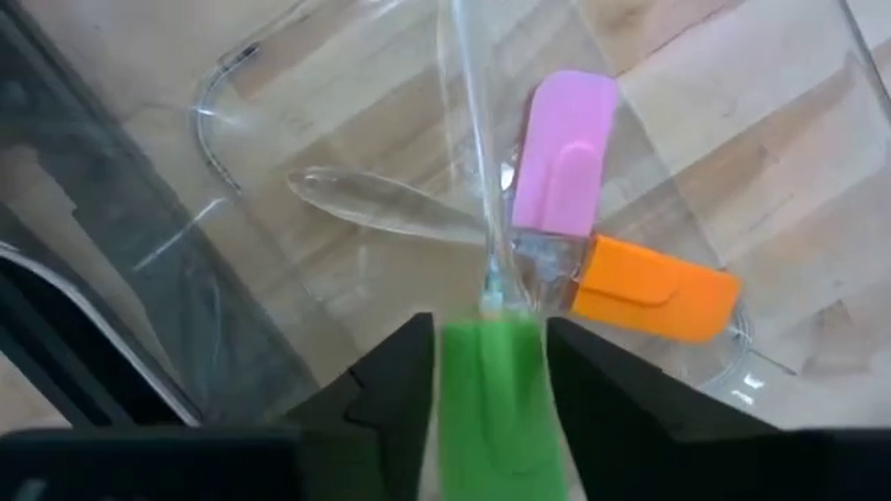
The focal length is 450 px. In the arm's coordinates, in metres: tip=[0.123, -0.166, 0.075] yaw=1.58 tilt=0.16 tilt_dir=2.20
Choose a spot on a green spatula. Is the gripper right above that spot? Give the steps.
Green spatula: pixel (494, 397)
Where the gripper would land: (491, 332)
Offset right in the picture ≈ -0.002 m
Offset up in the picture ≈ -0.011 m
Picture right, in the arm's axes = (cos(yaw), sin(yaw)) = (cos(1.58), sin(1.58)) = (-0.009, 1.000)
Picture up, in the arm's axes = (-sin(yaw), cos(yaw)) = (-1.000, -0.009)
Move = offset right × picture right + offset up × picture up = -0.002 × (-0.009, 1.000) + (-0.011) × (-1.000, -0.009) = (0.011, -0.002) m
Goal = tip + move = (0.123, -0.166) + (0.011, -0.002) = (0.134, -0.168) m
Length of the move = √(0.011² + (-0.002)²) = 0.011 m
Lined up (within 0.02 m)? 0.011 < 0.02, so yes
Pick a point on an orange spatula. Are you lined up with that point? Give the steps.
Orange spatula: pixel (656, 284)
Where the gripper would land: (491, 332)
Offset right in the picture ≈ 0.081 m
Offset up in the picture ≈ -0.011 m (measured in the arm's xy plane; from this camera angle, the point appears above the landing spot)
Picture right, in the arm's axes = (cos(yaw), sin(yaw)) = (cos(1.58), sin(1.58)) = (-0.009, 1.000)
Picture up, in the arm's axes = (-sin(yaw), cos(yaw)) = (-1.000, -0.009)
Move = offset right × picture right + offset up × picture up = 0.081 × (-0.009, 1.000) + (-0.011) × (-1.000, -0.009) = (0.010, 0.081) m
Goal = tip + move = (0.123, -0.166) + (0.010, 0.081) = (0.133, -0.085) m
Length of the move = √(0.010² + 0.081²) = 0.082 m
Lined up (within 0.02 m)? 0.082 ≥ 0.02, so no
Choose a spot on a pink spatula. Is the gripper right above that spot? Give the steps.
Pink spatula: pixel (564, 153)
Where the gripper would land: (491, 332)
Offset right in the picture ≈ 0.042 m
Offset up in the picture ≈ 0.040 m
Picture right, in the arm's axes = (cos(yaw), sin(yaw)) = (cos(1.58), sin(1.58)) = (-0.009, 1.000)
Picture up, in the arm's axes = (-sin(yaw), cos(yaw)) = (-1.000, -0.009)
Move = offset right × picture right + offset up × picture up = 0.042 × (-0.009, 1.000) + 0.040 × (-1.000, -0.009) = (-0.040, 0.042) m
Goal = tip + move = (0.123, -0.166) + (-0.040, 0.042) = (0.083, -0.124) m
Length of the move = √((-0.040)² + 0.042²) = 0.058 m
Lined up (within 0.02 m)? 0.058 ≥ 0.02, so no
